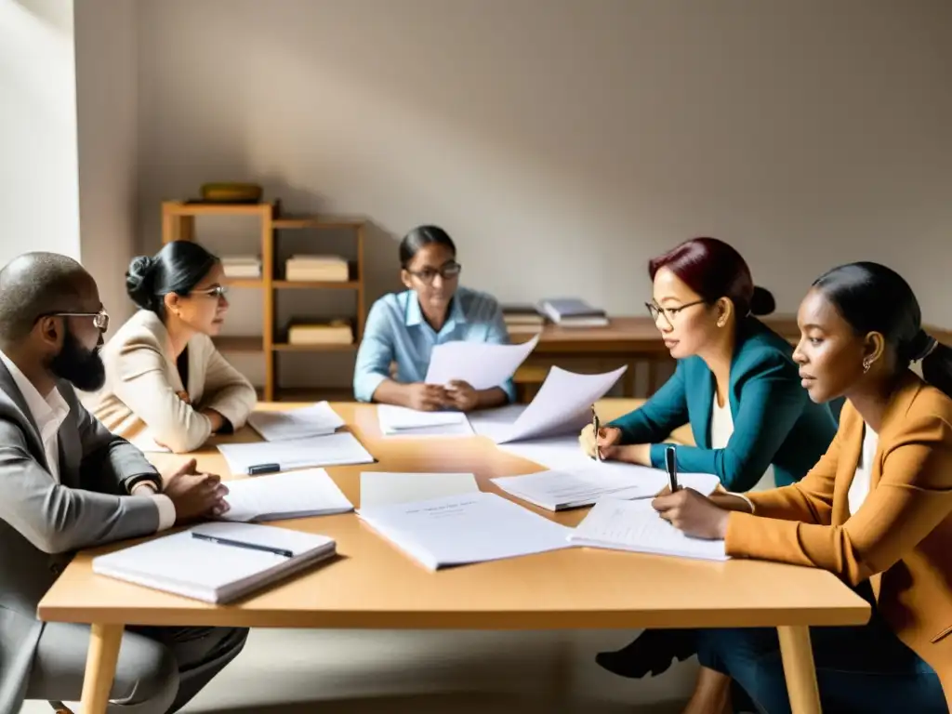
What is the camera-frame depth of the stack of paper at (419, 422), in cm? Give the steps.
Opposite edges: (378, 420), (468, 420)
Actual span across the view ≈ 23.2 cm
Span in the image = 468 - 378 = 90 px
Focal length ≈ 1010 px
Depth = focal length × actual span / span in the image = 1010 × 23.2 / 90 = 260.4 cm
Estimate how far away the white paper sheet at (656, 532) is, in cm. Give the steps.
Opposite edges: (568, 537), (726, 555)
Actual span across the view ≈ 26.8 cm
Span in the image = √((726 - 568)² + (555 - 537)²) = 159 px
Depth = focal length × actual span / span in the image = 1010 × 26.8 / 159 = 170.2 cm
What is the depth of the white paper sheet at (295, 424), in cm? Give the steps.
Opposite edges: (253, 428), (339, 416)
Actual span across the view ≈ 22.1 cm
Span in the image = √((339 - 253)² + (428 - 416)²) = 87 px
Depth = focal length × actual span / span in the image = 1010 × 22.1 / 87 = 256.6 cm
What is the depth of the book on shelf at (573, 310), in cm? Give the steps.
Opposite edges: (541, 311), (605, 311)
Actual span across the view ≈ 29.3 cm
Span in the image = 605 - 541 = 64 px
Depth = focal length × actual span / span in the image = 1010 × 29.3 / 64 = 462.4 cm
